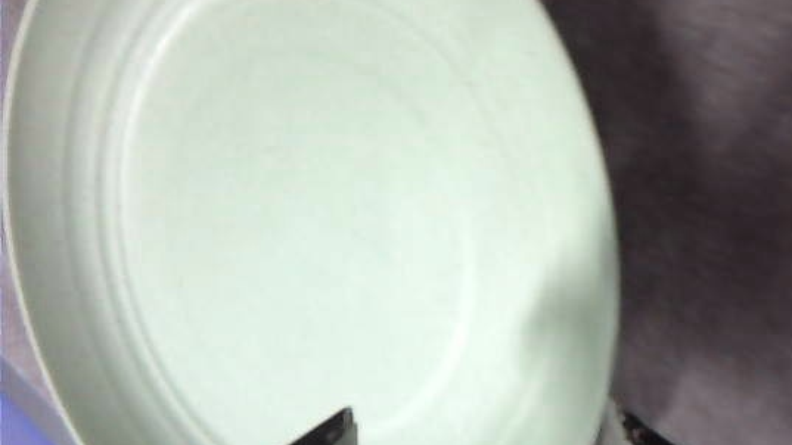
The lateral and vertical move bringing the gripper in line with the plate at (306, 180) is 4.9 centimeters to the left and 3.6 centimeters up.
Relative to the camera, the plate at (306, 180) sits at a depth of 18.6 centimeters.
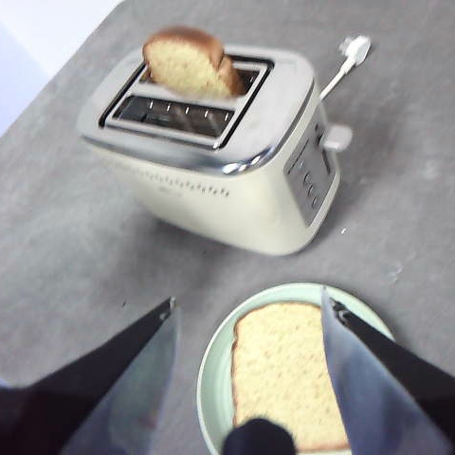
The lateral and vertical move bringing the gripper in line with the bread at (186, 61) is 6.5 centimeters to the left and 7.1 centimeters up.
Relative to the camera, the bread at (186, 61) sits at a depth of 42.7 centimeters.
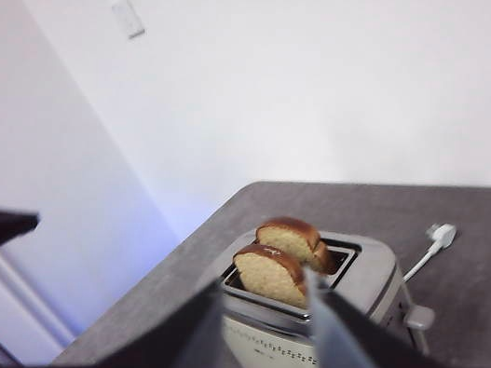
Relative to the camera, the toaster at (267, 333) sits at a depth of 44.5 centimeters.
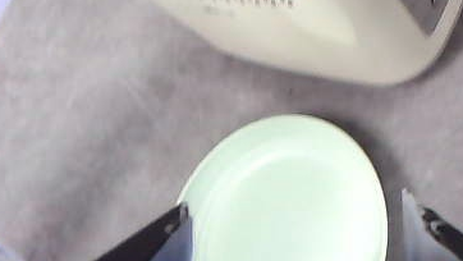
Relative to the camera, the plate at (284, 198) sits at a depth of 47.0 centimeters.
